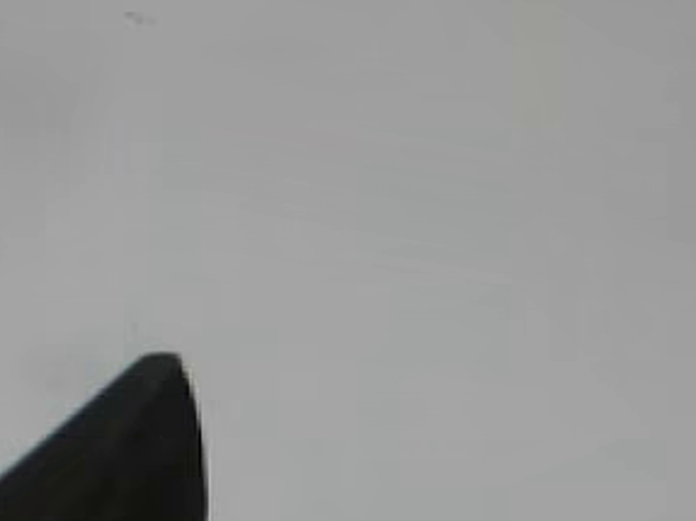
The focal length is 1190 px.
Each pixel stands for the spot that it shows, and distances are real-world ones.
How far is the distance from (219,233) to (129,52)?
0.300 ft

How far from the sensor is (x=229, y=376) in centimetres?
37.2

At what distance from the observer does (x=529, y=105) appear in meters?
0.438

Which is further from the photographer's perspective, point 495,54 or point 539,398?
point 495,54

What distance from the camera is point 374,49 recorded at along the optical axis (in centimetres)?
45.4

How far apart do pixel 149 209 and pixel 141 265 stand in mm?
23

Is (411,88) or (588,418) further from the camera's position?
(411,88)

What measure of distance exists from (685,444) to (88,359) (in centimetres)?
18.2

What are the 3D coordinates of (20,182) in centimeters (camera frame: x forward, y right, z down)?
(41.7, -10.7, -2.6)

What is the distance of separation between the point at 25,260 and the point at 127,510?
1.014ft

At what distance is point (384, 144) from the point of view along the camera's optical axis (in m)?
0.426

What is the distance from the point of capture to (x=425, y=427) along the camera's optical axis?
0.361 meters

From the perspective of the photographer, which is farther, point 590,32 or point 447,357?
point 590,32

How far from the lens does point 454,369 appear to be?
1.222 ft

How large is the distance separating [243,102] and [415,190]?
2.88 inches

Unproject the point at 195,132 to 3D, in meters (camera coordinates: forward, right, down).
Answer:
(0.429, -0.053, -0.045)

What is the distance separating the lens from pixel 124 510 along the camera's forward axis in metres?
0.101

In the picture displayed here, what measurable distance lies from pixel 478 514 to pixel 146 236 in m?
0.144

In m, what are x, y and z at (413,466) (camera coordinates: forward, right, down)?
(0.354, 0.019, 0.060)

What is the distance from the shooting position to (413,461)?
35.5 cm

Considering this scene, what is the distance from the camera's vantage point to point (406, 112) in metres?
0.436
